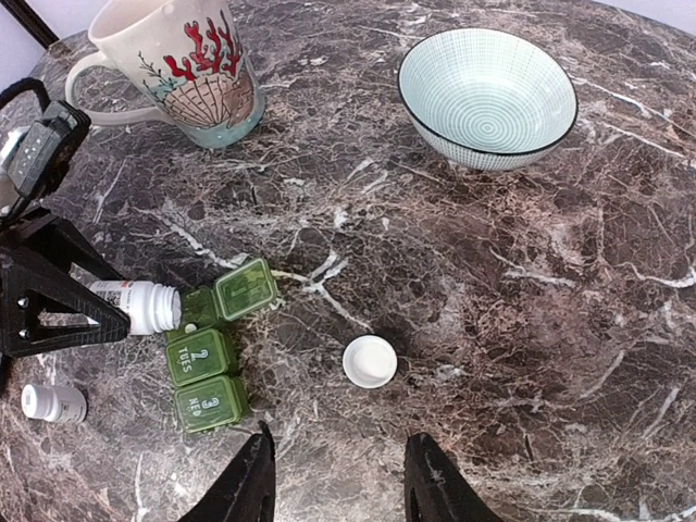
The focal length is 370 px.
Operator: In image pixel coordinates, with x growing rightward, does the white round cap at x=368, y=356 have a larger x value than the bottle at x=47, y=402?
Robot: yes
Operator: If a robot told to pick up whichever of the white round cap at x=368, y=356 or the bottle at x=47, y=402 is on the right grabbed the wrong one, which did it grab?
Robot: the bottle
